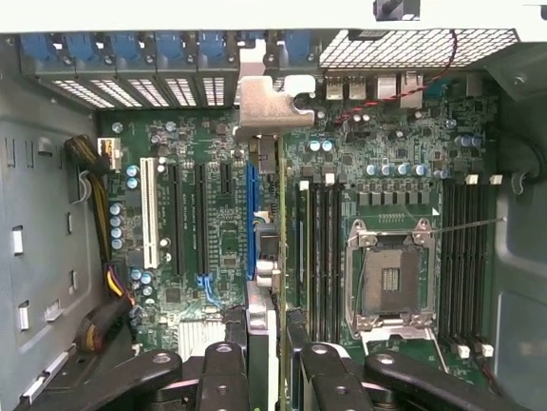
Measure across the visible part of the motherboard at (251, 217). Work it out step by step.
Actual span ~ 31.3 cm
Edges: (110, 207), (489, 234)
Span in the image = sqrt((489 - 110)**2 + (234 - 207)**2) = 380 px
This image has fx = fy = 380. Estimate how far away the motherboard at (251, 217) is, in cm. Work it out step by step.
Depth = focal length * actual span / span in the image = 380 * 31.3 / 380 = 31.3 cm
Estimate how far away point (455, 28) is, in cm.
15.2
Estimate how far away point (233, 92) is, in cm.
24.3
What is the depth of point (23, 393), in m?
0.180
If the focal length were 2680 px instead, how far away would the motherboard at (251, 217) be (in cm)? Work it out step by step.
Depth = focal length * actual span / span in the image = 2680 * 31.3 / 380 = 220.7 cm
